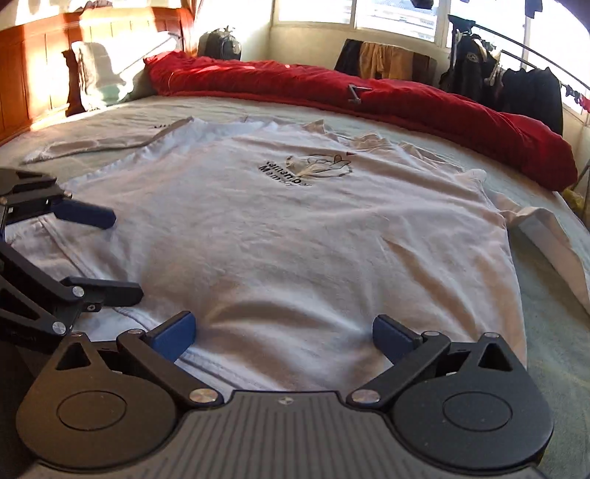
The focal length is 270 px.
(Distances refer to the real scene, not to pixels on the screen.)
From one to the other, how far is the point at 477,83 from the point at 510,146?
3.143ft

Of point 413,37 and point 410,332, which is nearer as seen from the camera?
point 410,332

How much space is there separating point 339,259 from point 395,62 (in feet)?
6.54

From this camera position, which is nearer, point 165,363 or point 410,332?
point 165,363

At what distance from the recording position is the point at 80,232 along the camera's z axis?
0.23 metres

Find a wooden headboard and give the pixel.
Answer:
[32,62]

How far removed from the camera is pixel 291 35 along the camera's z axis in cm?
207.0

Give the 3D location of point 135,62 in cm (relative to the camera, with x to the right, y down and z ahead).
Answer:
(-78.1, -100.0, 102.4)

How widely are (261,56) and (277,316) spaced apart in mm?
2911

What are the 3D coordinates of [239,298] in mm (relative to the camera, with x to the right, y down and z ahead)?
(-28, 28, 170)

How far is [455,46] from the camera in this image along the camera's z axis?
1015mm

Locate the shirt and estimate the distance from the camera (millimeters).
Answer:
(295, 240), 205 millimeters

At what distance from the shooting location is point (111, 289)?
157 millimetres

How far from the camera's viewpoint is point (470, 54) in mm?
994

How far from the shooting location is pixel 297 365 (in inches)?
5.60

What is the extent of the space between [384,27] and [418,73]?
2.797 feet

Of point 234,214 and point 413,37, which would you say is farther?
point 413,37

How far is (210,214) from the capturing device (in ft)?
0.75

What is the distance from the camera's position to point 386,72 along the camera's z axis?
4.703ft
